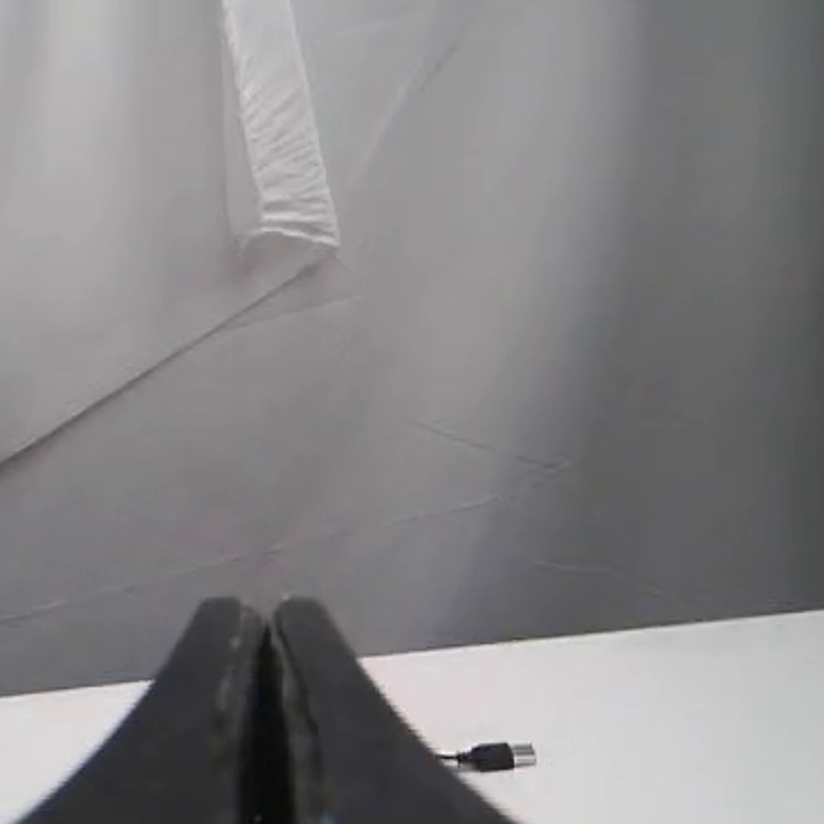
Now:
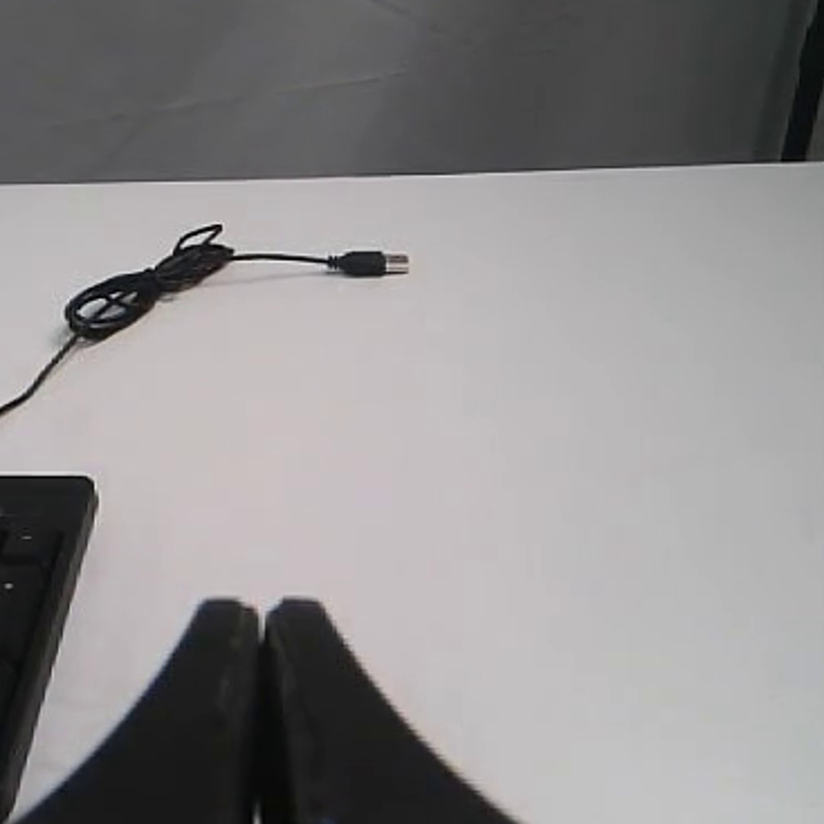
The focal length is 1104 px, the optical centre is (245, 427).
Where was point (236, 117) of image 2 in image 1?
[346, 550]
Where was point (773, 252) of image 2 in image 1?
out of view
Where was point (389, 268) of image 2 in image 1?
[517, 760]
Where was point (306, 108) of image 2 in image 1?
[410, 536]
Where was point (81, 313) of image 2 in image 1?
out of view
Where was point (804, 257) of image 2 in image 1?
out of view
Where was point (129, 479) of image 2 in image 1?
out of view
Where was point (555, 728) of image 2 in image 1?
out of view
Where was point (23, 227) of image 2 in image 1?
hidden
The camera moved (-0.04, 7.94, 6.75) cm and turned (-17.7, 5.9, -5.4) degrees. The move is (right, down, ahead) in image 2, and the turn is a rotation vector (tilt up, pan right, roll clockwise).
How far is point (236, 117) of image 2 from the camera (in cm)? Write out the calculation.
In image 1: (346, 550)
Lens distortion: small
Without the rotation = (346, 550) rotated by (17.7, -5.9, 5.4) degrees = (236, 210)
Shift in y = 210 - 117 = 93 px
Pixels from centre = 210 - 427 = -217 px
Depth = (focal length · move down - pixels from centre · move ahead) / shift = (1104 · 7.94 - (-217) · 6.75) / 93 = (8765.76 - (-1464.75)) / 93 = 10230.51 / 93 = 110.0 cm
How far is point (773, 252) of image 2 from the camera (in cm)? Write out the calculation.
In image 1: out of view, so can't triangulate
Depth ≈ 56.8 cm
